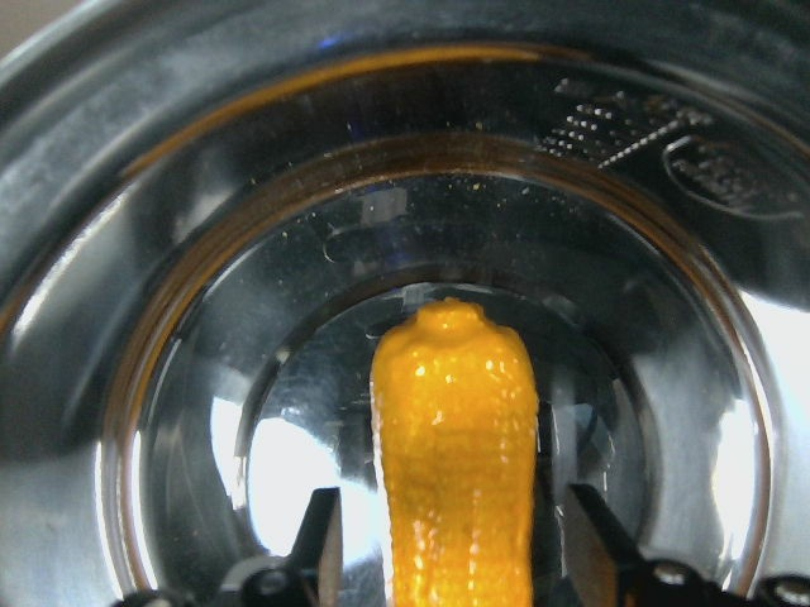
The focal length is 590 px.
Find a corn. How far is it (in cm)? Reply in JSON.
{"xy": [453, 397], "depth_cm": 14.4}
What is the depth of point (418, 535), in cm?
14.5
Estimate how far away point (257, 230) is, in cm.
17.4
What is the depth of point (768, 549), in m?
0.177
